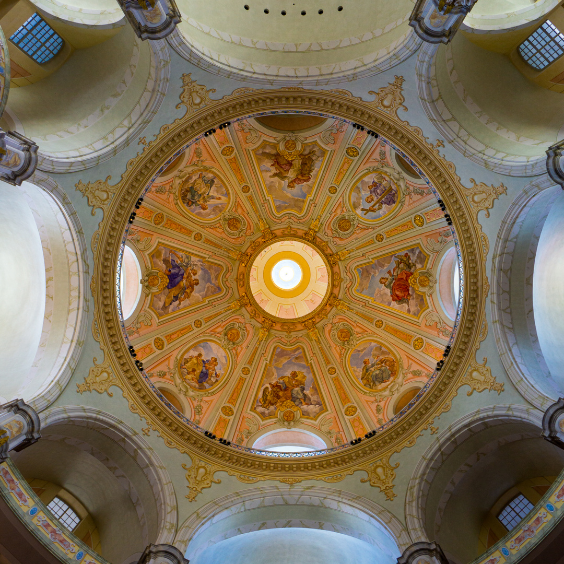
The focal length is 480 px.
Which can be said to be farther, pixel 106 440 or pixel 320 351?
pixel 320 351

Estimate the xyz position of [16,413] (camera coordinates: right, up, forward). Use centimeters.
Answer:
(-555, -276, 1007)

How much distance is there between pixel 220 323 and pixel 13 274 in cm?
929

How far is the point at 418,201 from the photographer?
17688 millimetres

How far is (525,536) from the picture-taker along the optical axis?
33.3 ft

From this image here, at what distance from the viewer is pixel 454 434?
1337cm

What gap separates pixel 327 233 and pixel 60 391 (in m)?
11.8

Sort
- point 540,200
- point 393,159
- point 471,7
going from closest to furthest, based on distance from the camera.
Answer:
1. point 471,7
2. point 540,200
3. point 393,159

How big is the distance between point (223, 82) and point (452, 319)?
10.9 metres

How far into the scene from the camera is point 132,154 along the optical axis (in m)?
13.3

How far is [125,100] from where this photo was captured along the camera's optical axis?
1252 centimetres

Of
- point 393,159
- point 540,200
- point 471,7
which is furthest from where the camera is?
point 393,159

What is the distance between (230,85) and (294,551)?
13.2 meters

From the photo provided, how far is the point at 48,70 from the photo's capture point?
38.2 ft

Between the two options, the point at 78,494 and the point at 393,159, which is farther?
the point at 393,159

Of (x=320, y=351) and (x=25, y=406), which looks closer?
(x=25, y=406)

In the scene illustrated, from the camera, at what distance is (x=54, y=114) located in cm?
1183

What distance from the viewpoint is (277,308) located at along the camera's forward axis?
21016 mm

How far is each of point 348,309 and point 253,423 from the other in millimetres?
6035

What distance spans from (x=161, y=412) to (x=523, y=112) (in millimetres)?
12987

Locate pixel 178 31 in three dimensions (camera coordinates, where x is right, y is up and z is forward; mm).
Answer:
(-2565, 6196, 11914)

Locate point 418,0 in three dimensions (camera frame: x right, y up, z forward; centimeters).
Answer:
(286, 589, 1009)

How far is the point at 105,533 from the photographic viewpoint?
44.3 feet
